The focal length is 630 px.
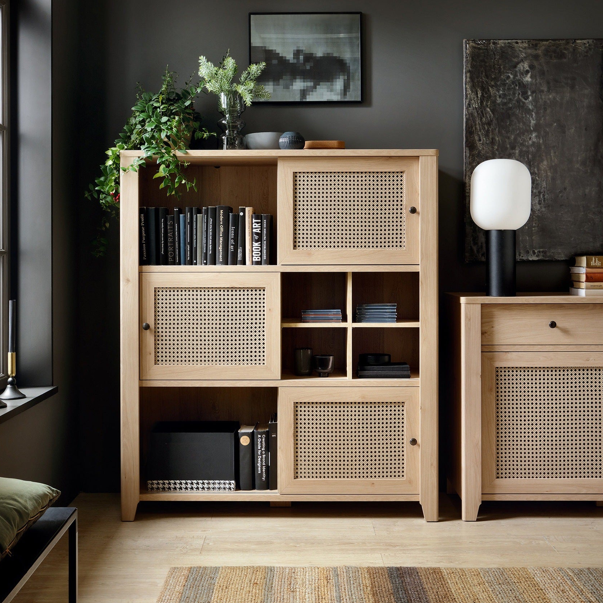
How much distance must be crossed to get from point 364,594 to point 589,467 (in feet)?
3.89

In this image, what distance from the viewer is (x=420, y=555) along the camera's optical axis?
7.67 ft

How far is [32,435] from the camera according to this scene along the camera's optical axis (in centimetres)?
245

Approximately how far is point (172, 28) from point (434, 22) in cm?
122

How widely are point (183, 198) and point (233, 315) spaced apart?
681mm

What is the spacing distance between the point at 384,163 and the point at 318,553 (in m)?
1.54

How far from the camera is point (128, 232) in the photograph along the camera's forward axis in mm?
2593

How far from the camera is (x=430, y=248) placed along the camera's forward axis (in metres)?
2.60

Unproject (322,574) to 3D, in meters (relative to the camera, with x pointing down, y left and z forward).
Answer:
(0.92, -0.07, 2.15)

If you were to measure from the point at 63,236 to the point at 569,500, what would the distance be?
2.39 metres

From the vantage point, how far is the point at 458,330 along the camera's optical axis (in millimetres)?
2704

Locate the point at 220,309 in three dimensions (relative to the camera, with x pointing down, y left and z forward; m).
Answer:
(0.03, 0.33, 2.62)

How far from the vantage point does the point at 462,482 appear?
8.65 feet

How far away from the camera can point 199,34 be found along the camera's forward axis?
9.61 ft

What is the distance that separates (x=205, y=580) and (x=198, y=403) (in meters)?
0.98

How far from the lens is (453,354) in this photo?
2.78 meters

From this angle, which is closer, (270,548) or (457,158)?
(270,548)

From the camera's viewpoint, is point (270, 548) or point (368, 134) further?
point (368, 134)

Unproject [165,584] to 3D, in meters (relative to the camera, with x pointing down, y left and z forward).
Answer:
(0.92, 0.45, 2.08)

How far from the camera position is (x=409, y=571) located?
2.19m
